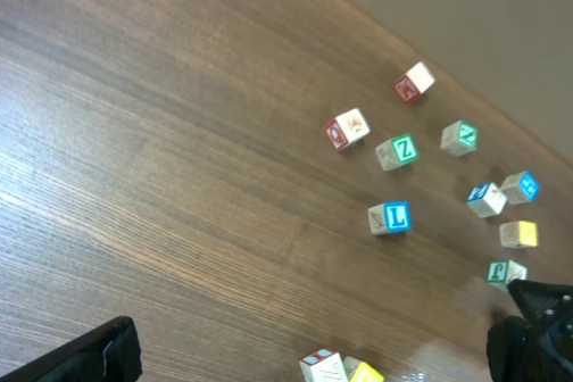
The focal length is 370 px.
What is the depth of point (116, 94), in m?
0.328
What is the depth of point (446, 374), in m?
0.405
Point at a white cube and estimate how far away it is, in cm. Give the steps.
Location: (487, 199)
Opposite edges: (474, 188), (499, 213)
Apparent size = sqrt((499 - 474)^2 + (213 - 188)^2) = 35 px
Physical size ≈ 4.2 cm
Distance = focal length * physical size / apparent size = 370 * 4.2 / 35 = 44.4 cm
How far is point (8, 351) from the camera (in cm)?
26.2
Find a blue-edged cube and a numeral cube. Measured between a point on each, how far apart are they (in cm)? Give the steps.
Blue-edged cube: at (389, 215), depth ≈ 38.2 cm
Numeral cube: at (348, 126), depth ≈ 38.5 cm
Offset in the image plane ≈ 10.1 cm
Depth offset = 38.5 - 38.2 = 0.3 cm
Total distance = sqrt(offset in the image plane^2 + depth offset^2) = sqrt(10.1^2 + 0.3^2) = 10.1 cm
